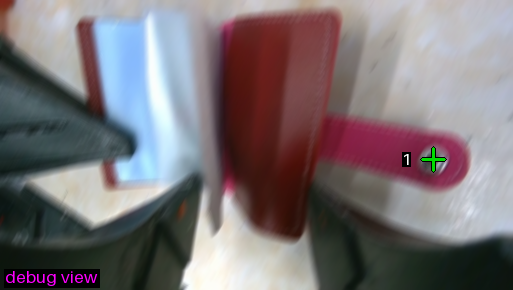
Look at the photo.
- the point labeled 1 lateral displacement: 8.0cm to the right.
